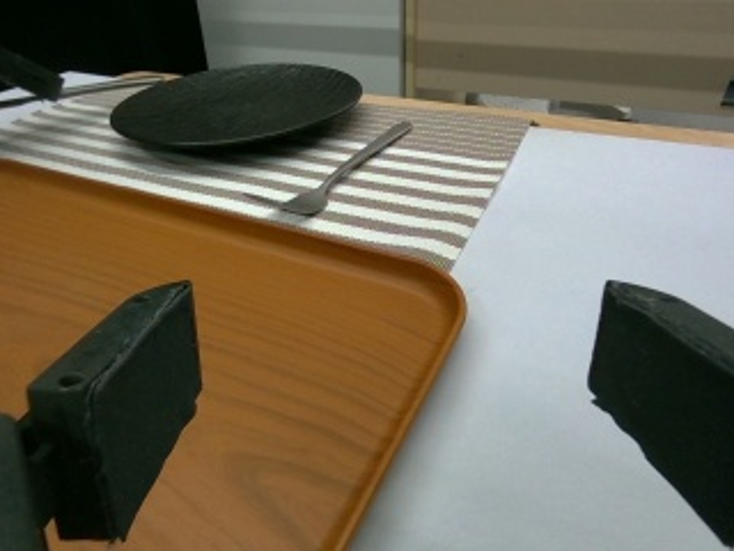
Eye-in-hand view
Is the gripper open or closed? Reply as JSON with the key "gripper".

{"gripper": "open"}

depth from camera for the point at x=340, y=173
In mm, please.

about 330 millimetres

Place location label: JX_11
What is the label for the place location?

JX_11

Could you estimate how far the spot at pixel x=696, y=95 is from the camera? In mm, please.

about 1221 millimetres

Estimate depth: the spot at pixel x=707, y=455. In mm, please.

about 75 millimetres

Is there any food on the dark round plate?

No, there is no food on the plate.

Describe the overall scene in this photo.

A table is set with a striped placemat, a dark round plate and metal cutlery, with a brown wood-grain tray in front. The table has a white surface with a wooden edge behind it. Two dark gripper fingers reach in from the left and right sides.

